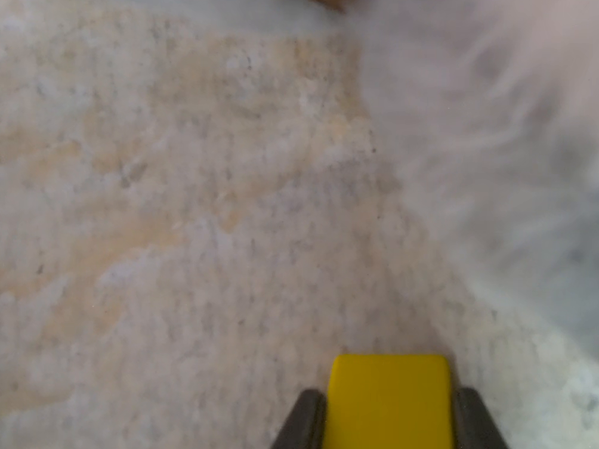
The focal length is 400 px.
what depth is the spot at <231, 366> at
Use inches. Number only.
4.4
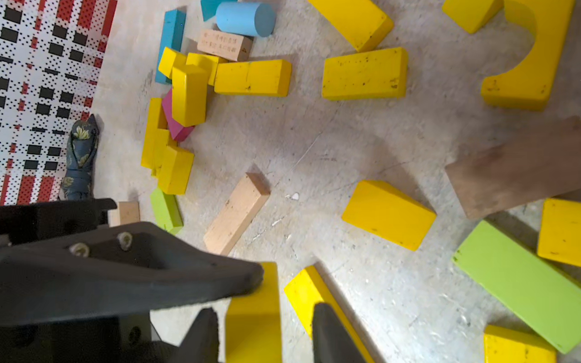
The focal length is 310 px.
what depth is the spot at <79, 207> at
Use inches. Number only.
5.2
